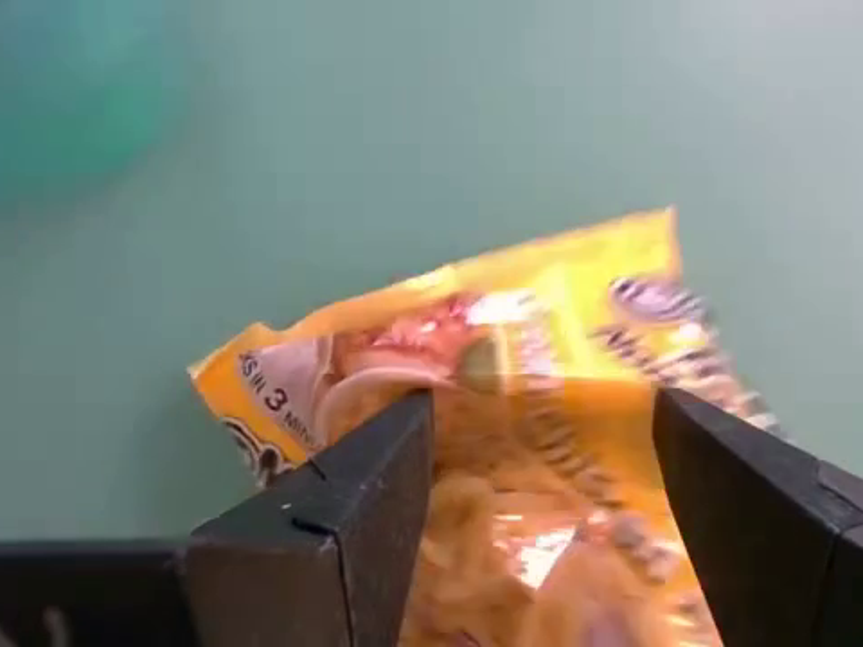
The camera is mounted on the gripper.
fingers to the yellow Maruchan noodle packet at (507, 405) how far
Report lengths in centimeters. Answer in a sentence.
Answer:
Distance from the claw tips to the yellow Maruchan noodle packet at (507, 405) is estimated at 1.1 cm.
